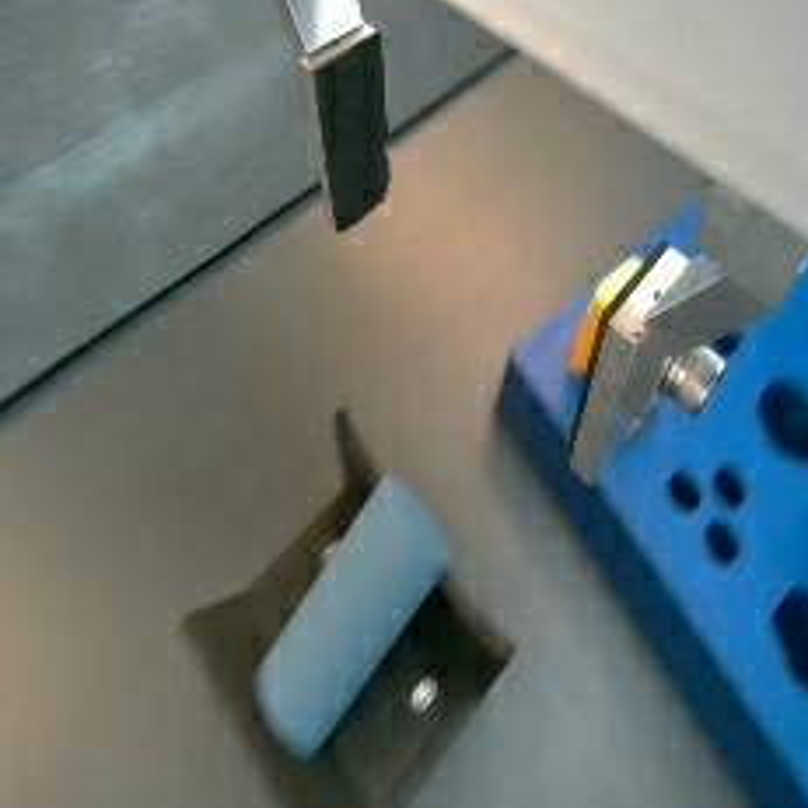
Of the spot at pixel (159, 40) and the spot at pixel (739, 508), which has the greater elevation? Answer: The spot at pixel (159, 40).
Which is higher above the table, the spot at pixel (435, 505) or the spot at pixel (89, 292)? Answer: The spot at pixel (89, 292).
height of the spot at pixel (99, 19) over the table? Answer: 93 mm.
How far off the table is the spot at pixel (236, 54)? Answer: 63 mm.
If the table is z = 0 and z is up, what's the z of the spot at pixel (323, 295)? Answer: 0 mm.
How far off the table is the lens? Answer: 313 mm.
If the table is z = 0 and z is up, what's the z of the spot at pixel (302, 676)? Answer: 47 mm.
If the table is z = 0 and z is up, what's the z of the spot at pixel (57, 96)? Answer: 78 mm.
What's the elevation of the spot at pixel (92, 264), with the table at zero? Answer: 28 mm.
